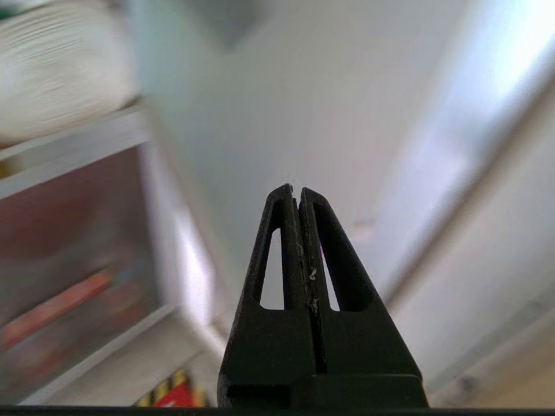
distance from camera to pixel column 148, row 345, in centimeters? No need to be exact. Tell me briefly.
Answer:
About 134 cm.
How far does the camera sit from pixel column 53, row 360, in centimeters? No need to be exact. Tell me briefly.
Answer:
99 cm from the camera.
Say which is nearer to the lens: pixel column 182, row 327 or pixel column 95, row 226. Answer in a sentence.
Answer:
Pixel column 95, row 226 is the nearer one.
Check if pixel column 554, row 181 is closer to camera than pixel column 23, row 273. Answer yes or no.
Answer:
yes
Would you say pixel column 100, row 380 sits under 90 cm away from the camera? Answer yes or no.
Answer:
no
